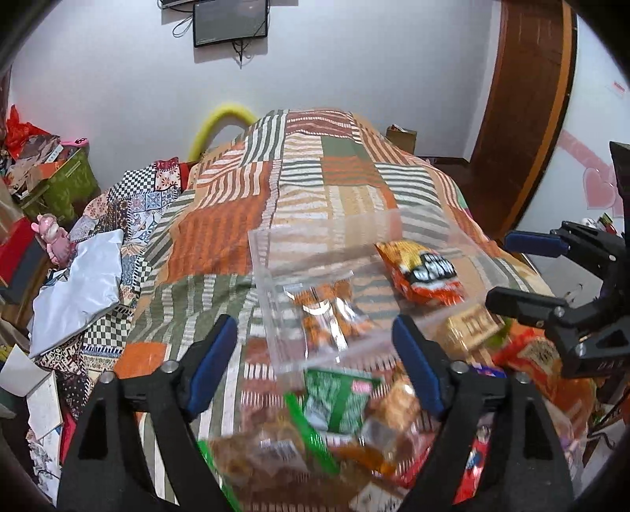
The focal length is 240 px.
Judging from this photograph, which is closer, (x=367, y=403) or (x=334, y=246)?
(x=367, y=403)

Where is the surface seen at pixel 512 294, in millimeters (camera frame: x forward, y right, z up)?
(100, 109, -22)

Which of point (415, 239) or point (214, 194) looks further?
point (214, 194)

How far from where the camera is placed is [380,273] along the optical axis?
0.314 meters

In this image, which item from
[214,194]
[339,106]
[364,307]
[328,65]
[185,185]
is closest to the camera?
[364,307]

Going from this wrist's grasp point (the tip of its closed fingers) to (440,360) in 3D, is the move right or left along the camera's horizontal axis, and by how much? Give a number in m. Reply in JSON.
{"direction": "right", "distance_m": 0.045}

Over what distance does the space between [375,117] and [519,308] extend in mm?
1724

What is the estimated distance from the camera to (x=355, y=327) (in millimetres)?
226

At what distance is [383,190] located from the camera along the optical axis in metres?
0.398

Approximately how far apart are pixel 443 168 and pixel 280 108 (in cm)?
153.0

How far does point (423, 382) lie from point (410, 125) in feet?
6.448

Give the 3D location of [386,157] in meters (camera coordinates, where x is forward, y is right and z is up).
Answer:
(0.512, 0.162, 0.223)

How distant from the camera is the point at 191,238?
35.3 centimetres

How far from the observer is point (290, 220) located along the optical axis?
327 millimetres

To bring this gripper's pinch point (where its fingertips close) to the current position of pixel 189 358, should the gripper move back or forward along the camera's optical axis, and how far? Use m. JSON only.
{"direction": "back", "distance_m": 0.058}

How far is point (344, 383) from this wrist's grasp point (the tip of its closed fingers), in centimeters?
6.7

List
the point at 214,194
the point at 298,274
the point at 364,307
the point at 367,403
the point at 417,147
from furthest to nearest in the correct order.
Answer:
the point at 417,147, the point at 214,194, the point at 298,274, the point at 364,307, the point at 367,403

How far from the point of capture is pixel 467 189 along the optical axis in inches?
67.83

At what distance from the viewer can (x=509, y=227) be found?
110.4cm

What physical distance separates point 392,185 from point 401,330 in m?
0.370

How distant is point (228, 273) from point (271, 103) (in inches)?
51.82

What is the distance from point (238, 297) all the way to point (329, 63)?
4.813ft

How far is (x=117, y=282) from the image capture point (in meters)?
0.428

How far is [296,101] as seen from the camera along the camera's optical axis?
126.4cm

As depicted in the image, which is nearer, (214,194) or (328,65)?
(214,194)

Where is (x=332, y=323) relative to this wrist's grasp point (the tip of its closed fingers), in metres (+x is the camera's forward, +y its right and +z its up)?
(0.099, 0.016, -0.032)

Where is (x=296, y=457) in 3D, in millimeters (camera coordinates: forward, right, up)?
(120, -13, -136)
